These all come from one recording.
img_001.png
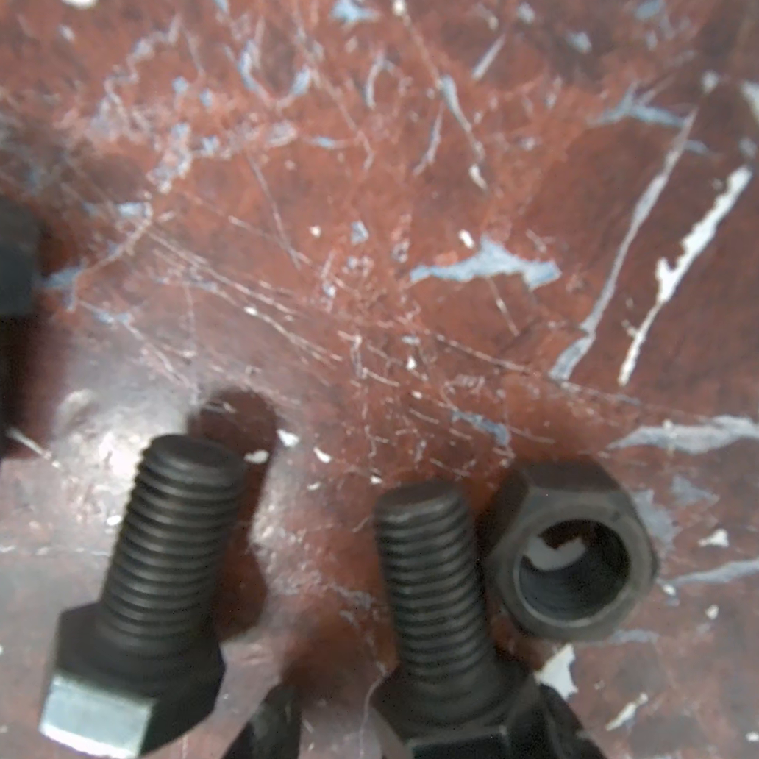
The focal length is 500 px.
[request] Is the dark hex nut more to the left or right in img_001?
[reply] Right
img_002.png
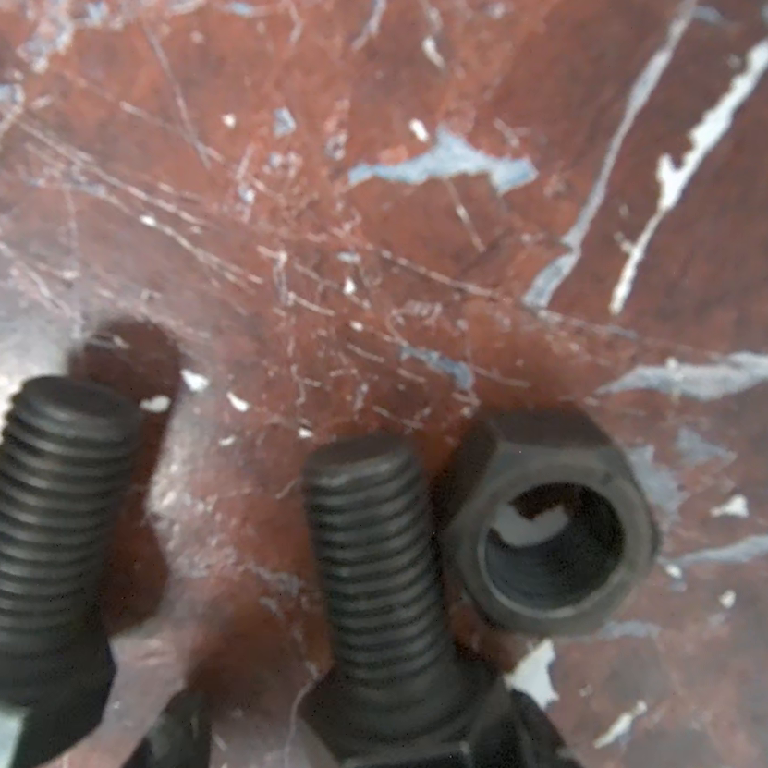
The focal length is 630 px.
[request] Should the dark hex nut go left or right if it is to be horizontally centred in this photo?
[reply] Left
